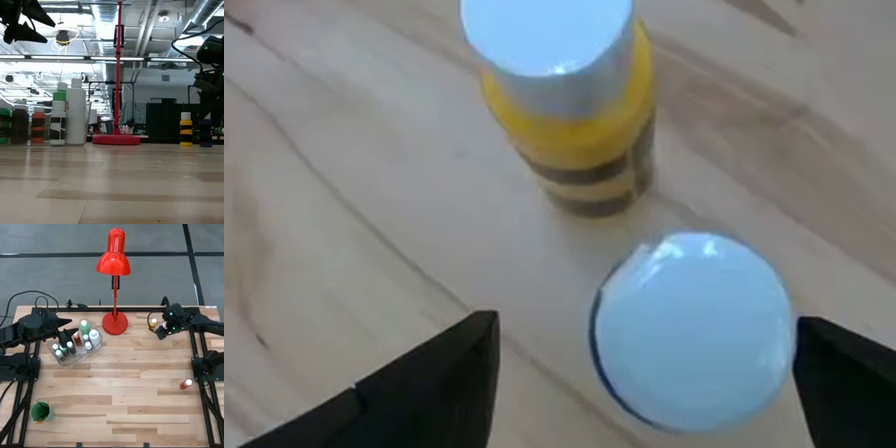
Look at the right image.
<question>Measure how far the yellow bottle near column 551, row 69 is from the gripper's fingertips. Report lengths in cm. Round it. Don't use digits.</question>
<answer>Five centimetres</answer>
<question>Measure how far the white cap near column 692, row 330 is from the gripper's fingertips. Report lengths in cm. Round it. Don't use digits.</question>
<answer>Three centimetres</answer>
